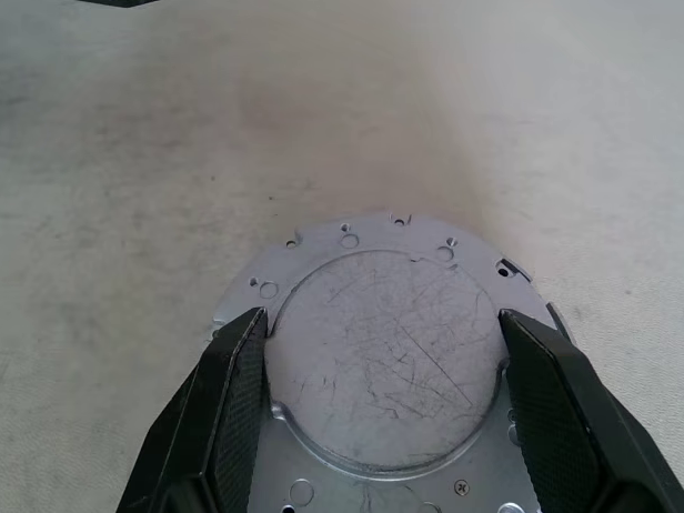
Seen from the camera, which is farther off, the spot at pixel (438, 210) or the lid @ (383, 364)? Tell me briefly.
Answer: the spot at pixel (438, 210)
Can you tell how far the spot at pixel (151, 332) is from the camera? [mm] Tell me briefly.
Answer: Roughly 119 mm from the viewpoint.
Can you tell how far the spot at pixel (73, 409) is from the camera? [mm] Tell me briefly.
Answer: 106 mm or so.
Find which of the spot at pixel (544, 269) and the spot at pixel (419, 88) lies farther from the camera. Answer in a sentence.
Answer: The spot at pixel (419, 88) is more distant.
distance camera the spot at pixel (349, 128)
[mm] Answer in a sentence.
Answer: I'd say 171 mm.
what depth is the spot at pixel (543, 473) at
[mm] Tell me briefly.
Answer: Maybe 77 mm.
